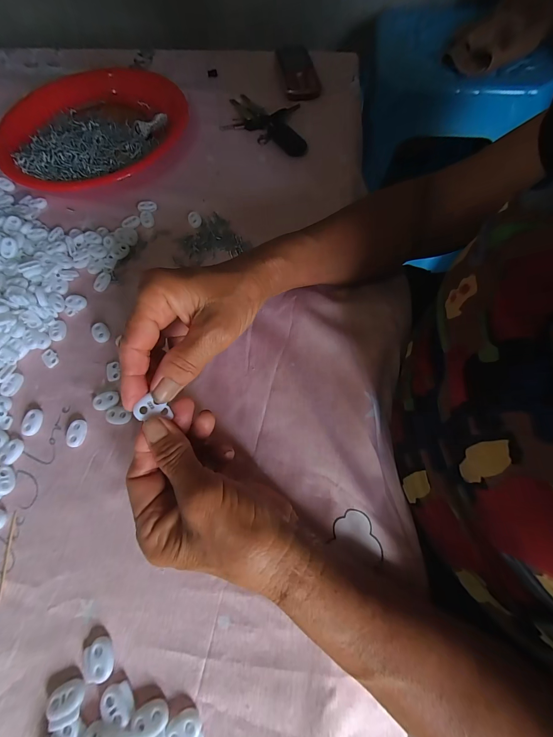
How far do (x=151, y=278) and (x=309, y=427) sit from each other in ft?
0.545

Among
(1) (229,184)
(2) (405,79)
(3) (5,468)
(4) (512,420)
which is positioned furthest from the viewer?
(2) (405,79)

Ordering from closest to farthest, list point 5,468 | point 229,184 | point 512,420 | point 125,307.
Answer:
point 512,420 → point 5,468 → point 125,307 → point 229,184

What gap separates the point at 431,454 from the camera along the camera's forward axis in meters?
0.240

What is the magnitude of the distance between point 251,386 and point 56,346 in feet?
0.657

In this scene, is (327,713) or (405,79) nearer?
(327,713)

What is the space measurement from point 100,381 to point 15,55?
0.673 metres

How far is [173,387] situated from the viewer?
0.642 feet

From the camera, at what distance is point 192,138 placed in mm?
376

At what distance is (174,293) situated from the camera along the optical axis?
0.184 m

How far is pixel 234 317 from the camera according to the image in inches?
7.70

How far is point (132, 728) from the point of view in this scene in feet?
0.651

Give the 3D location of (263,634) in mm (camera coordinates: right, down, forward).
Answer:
(-11, 176, 218)

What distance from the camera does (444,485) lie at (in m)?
0.230

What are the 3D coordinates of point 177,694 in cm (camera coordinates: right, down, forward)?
(-6.6, 20.6, 20.9)

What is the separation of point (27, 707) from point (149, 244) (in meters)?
0.385

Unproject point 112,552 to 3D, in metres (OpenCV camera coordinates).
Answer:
(-0.125, 0.135, 0.231)

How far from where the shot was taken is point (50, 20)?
61.6 cm

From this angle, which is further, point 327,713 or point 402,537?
point 402,537

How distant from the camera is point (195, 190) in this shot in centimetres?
34.7

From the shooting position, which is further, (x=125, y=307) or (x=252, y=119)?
(x=252, y=119)

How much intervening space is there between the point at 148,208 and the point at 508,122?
0.606 m
